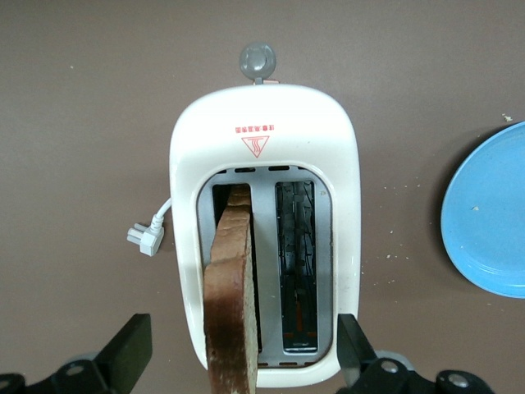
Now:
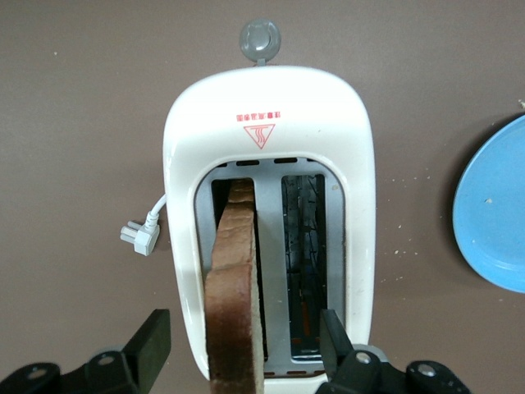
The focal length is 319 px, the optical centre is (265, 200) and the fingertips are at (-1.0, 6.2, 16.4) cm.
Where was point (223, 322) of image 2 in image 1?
[218, 307]
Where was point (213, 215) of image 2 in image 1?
[213, 217]
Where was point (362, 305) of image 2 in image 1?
[349, 301]
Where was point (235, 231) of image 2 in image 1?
[232, 230]
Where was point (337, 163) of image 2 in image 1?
[325, 171]
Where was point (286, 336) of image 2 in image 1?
[279, 329]
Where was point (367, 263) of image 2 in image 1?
[352, 262]
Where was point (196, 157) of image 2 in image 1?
[199, 164]
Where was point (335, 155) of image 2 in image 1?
[322, 164]
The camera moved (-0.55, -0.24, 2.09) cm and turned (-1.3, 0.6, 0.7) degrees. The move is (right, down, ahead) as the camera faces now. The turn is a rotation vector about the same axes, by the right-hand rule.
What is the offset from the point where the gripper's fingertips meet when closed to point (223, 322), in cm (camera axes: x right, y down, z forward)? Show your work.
In image 1: (218, 307)
Lens distortion: small
Corrected for the turn = (218, 307) rotated by (1.3, -0.6, -0.7) degrees = (216, 300)
Disparity in y = 300 − 322 = -22 px
Pixels from centre = 300 − 200 = 100 px
Depth = (focal length × move down − pixels from centre × move ahead) / disparity = (319 × (-0.24) − 100 × 2.09) / (-22) = (-76.56 − 209) / (-22) = -285.56 / (-22) = 13.0 cm
Right of the camera = (x − centre x) × depth / focal length = (223 − 265) × 13.0 / 319 = -1.7 cm
Down from the camera = (y − centre y) × depth / focal length = (322 − 200) × 13.0 / 319 = 5.0 cm
Offset = (right, down, depth) − fingertips = (-1.7, 5.0, 13.0) − (-1.0, 6.2, 16.4) = (-0.7, -1.2, -3.4) cm
Between the fingers? maybe
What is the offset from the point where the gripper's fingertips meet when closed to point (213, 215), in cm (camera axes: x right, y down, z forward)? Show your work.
In image 1: (213, 217)
Lens distortion: small
Corrected for the turn = (213, 217) rotated by (1.3, -0.6, -0.7) degrees = (210, 210)
Disparity in y = 210 − 215 = -5 px, too small to triangulate
Depth by eye ≈ 19.4 cm
Right of the camera = (x − centre x) × depth / focal length = (213 − 265) × 19.4 / 319 = -3.2 cm
Down from the camera = (y − centre y) × depth / focal length = (215 − 200) × 19.4 / 319 = 0.9 cm
Offset = (right, down, depth) − fingertips = (-3.2, 0.9, 19.4) − (-1.0, 6.2, 16.4) = (-2.2, -5.3, 3.0) cm
Between the fingers? no
